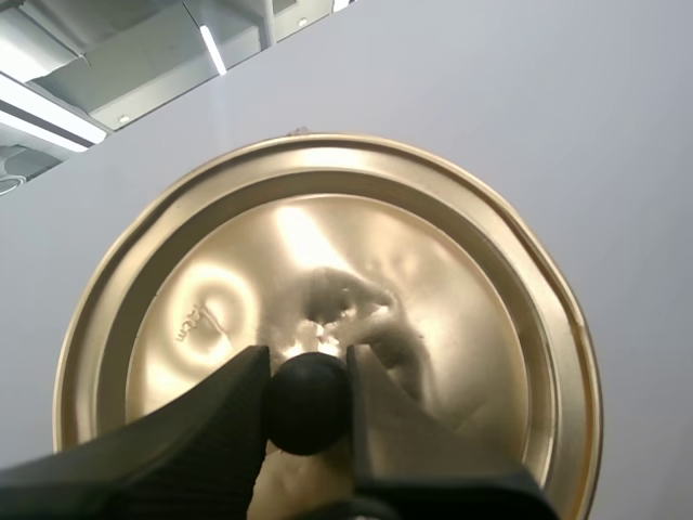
more distant: point (151, 37) or point (668, 198) = Point (151, 37).
point (655, 449) z distance from camera = 36.0 centimeters.
estimated depth of point (586, 164) = 36.1 centimeters.
point (559, 98) range from camera = 36.1 centimeters.
